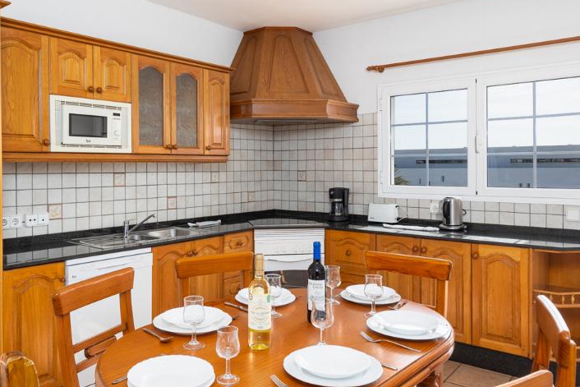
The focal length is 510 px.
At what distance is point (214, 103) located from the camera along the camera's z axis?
154 inches

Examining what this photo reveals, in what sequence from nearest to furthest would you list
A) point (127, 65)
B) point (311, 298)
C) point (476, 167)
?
point (311, 298) < point (127, 65) < point (476, 167)

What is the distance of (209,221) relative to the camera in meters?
4.29

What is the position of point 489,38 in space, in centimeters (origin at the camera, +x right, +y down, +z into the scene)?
(144, -114, 378)

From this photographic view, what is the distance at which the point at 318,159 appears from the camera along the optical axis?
4.69 m

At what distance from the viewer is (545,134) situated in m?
3.65

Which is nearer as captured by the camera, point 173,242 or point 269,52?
point 173,242

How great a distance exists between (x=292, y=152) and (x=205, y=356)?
3.39 meters

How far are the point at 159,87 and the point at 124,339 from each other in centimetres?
217

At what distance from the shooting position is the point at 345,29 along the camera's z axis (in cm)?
449

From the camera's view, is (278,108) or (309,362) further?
(278,108)

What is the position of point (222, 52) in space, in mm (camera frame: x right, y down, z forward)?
(-616, -1250, 4387)

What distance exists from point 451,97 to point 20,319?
333cm

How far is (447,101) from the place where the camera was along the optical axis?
4.04 metres

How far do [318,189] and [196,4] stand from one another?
1933 millimetres

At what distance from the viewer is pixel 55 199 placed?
10.4 feet

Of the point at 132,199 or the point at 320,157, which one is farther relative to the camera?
the point at 320,157

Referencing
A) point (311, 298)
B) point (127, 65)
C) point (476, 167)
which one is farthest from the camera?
point (476, 167)

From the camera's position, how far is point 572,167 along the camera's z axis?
3.56 meters

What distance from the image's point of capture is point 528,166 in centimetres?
372

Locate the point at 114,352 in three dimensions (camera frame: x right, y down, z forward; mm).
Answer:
(-578, 515, 1622)

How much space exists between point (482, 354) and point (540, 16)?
2341 mm

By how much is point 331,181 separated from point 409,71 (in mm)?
1165
